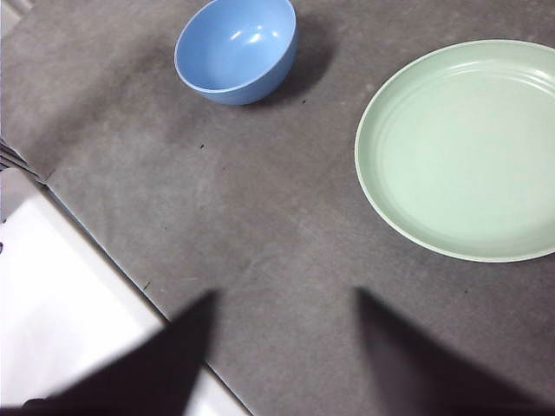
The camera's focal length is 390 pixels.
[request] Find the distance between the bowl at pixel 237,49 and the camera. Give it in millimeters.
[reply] Approximately 463 millimeters.
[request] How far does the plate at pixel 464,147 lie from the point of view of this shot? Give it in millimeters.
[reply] Approximately 337 millimeters.
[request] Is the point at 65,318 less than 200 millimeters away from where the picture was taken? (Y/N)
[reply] N.
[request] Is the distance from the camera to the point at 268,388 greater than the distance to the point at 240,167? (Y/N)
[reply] N.
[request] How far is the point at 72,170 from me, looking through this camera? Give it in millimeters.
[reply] Approximately 482 millimeters.
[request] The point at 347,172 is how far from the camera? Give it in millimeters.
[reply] Approximately 365 millimeters.
